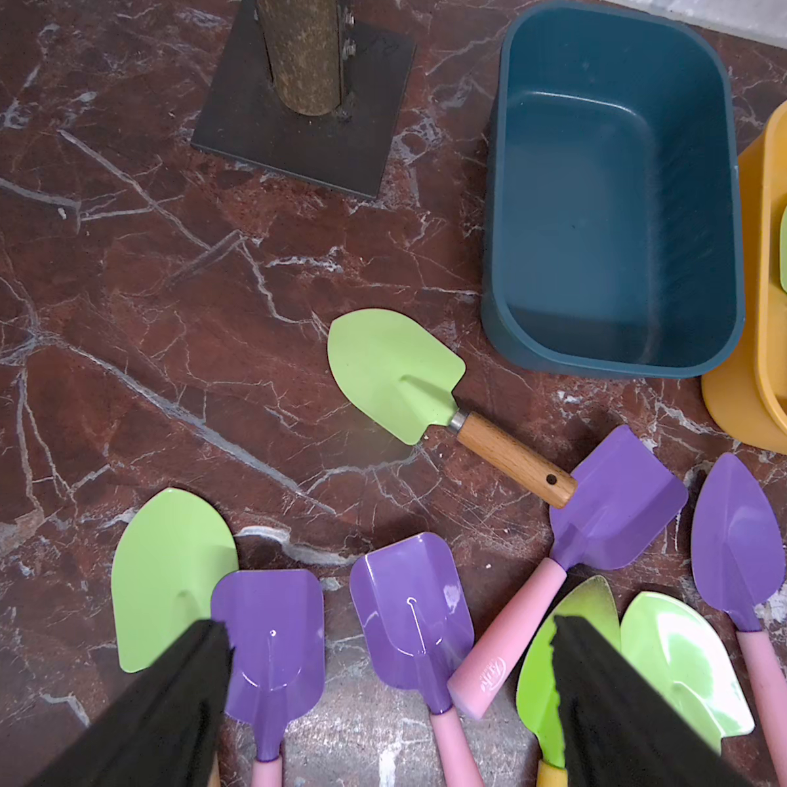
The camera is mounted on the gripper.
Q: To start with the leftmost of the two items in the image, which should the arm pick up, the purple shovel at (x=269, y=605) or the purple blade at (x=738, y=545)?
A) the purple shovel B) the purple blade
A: A
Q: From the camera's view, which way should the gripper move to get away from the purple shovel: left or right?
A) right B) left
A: A
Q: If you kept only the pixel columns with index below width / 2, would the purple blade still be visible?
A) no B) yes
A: A
